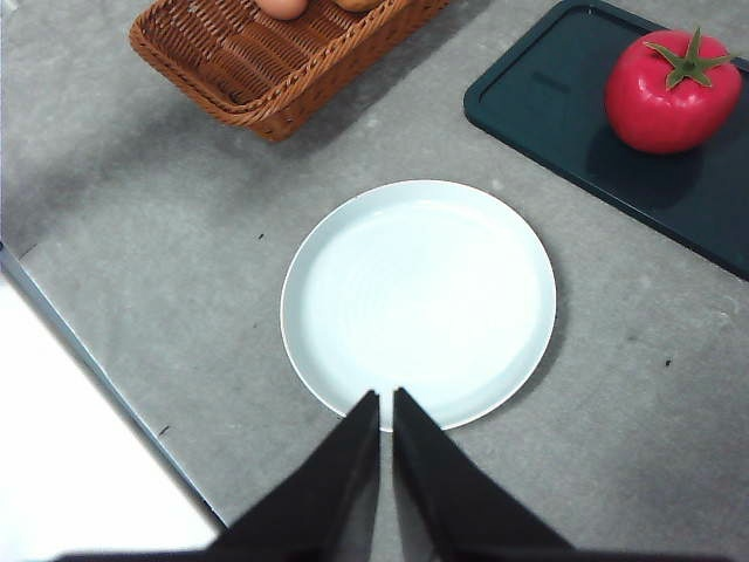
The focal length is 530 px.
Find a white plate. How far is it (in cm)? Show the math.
Location: (419, 292)
Edges: (281, 305), (555, 305)
Span in pixels = 555 - 281 = 274 px
Real span ~ 18.4 cm
Distance = focal length * real span / span in pixels = 530 * 18.4 / 274 = 35.6 cm
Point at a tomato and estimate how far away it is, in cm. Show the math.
Location: (674, 84)
Edges: (619, 58), (721, 124)
Span in pixels = sqrt((721 - 619)**2 + (124 - 58)**2) = 121 px
Real span ~ 7.8 cm
Distance = focal length * real span / span in pixels = 530 * 7.8 / 121 = 34.2 cm
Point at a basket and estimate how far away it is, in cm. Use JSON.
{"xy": [261, 73], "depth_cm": 48.7}
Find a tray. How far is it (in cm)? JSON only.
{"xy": [536, 100], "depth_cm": 42.4}
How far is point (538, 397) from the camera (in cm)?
32.8
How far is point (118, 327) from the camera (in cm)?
40.6
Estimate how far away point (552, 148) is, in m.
0.401
